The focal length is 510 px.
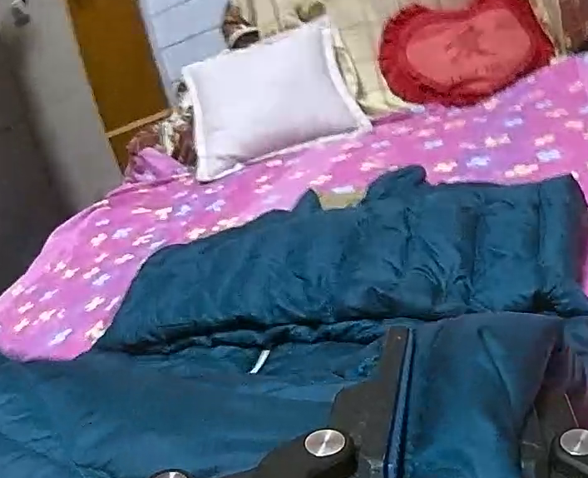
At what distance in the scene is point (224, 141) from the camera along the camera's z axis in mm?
1206

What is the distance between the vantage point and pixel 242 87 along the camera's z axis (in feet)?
4.096

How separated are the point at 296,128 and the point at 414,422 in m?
1.127

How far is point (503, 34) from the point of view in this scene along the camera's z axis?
3.849 ft

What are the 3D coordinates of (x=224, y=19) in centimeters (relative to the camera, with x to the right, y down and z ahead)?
(-22.2, -59.4, 133.3)

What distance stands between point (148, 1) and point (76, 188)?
0.865m

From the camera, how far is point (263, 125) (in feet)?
3.897

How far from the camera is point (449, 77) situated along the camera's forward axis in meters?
1.204

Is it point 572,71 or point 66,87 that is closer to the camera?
point 572,71

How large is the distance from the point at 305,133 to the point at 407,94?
1.047 feet

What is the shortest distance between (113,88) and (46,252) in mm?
884

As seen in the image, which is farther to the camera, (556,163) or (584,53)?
(584,53)

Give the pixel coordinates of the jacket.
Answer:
(355, 255)

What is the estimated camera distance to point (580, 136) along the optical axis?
0.689m

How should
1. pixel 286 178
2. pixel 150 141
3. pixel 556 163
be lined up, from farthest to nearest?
pixel 150 141
pixel 286 178
pixel 556 163

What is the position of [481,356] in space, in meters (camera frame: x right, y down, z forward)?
(0.038, 0.025, 0.100)

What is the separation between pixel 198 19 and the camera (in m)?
1.575

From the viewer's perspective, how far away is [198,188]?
45.89 inches
